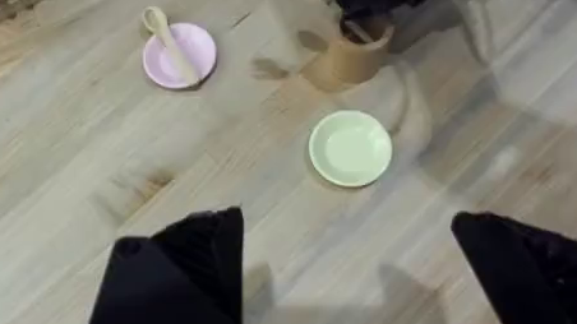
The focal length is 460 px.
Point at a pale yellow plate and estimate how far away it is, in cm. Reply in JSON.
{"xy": [351, 142], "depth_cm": 46.1}
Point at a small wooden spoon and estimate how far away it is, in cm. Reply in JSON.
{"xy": [155, 19], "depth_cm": 51.1}
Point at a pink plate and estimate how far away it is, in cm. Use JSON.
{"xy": [194, 40], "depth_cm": 50.4}
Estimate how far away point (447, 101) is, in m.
0.470
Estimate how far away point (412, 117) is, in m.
0.468
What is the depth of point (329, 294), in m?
0.424
